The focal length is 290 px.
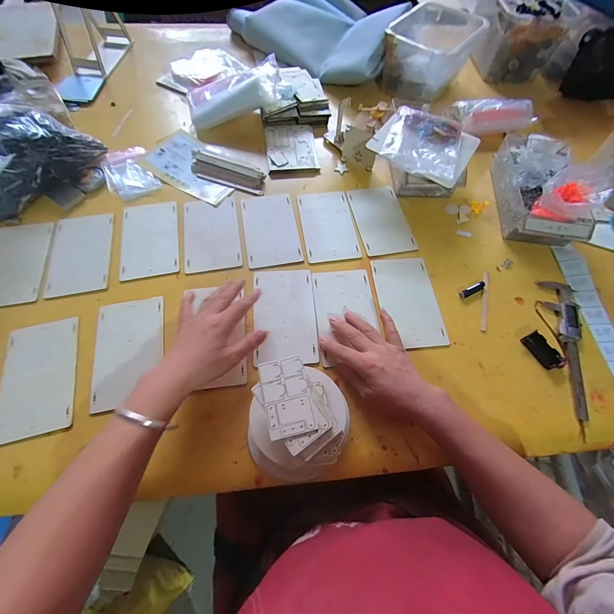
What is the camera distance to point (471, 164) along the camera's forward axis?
0.70 m

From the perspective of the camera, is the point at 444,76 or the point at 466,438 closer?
the point at 466,438

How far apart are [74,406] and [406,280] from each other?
543mm

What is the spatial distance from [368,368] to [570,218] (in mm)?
475

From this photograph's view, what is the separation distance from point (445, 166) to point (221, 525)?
75.0cm

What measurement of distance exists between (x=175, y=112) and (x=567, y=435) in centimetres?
100.6

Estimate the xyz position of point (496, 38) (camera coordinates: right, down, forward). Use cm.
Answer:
(50.1, -70.8, 77.2)

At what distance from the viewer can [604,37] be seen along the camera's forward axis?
73.6cm

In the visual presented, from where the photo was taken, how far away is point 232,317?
1.297 feet

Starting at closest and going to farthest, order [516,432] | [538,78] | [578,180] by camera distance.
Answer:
[516,432] < [578,180] < [538,78]

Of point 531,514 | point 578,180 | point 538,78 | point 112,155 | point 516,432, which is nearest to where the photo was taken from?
point 531,514

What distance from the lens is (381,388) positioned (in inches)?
14.58

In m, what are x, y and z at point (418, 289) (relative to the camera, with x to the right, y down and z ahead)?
(0.195, -0.030, 0.507)

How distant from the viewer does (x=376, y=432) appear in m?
0.41

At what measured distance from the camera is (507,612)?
19.4 cm

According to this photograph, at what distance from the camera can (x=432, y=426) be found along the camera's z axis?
352mm

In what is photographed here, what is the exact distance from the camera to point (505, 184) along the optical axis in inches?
23.44

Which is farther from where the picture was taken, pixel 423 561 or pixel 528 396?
pixel 528 396

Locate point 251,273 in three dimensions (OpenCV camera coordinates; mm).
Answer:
(-96, -57, 514)

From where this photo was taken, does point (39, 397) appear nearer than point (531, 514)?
No

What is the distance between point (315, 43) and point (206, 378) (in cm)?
98.7

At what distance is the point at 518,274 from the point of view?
1.763ft

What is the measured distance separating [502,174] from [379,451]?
0.61 meters
